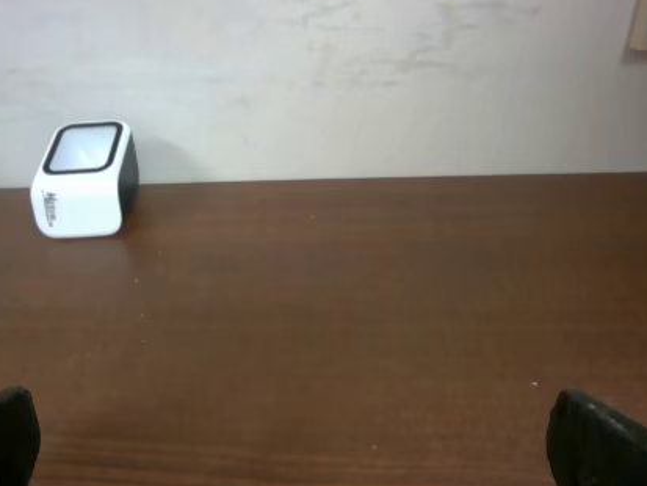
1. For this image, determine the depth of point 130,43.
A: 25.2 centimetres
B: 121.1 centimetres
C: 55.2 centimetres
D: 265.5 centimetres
C
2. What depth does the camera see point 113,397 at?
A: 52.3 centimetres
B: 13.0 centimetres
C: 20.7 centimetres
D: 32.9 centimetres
D
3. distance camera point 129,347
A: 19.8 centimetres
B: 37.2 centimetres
B
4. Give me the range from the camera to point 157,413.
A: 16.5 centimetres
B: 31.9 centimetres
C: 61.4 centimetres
B
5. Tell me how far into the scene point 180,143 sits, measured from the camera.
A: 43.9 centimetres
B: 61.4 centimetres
B
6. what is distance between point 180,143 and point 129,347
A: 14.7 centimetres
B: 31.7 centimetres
B
